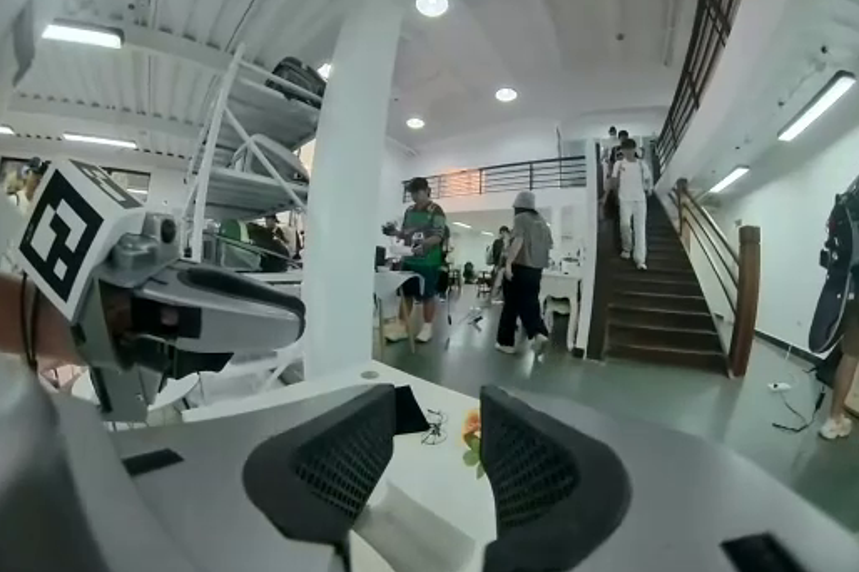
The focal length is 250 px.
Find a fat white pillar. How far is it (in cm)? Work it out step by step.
Position in the image: (348, 194)
Edges: (311, 178), (381, 184)
Apparent size = √((381 − 311)² + (184 − 178)²) = 70 px
True size ≈ 31.4 cm
Depth = focal length × true size ÷ apparent size = 250 × 31.4 ÷ 70 = 112.1 cm
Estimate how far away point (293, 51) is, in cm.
152.0
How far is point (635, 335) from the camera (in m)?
2.048
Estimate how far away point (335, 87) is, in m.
1.005
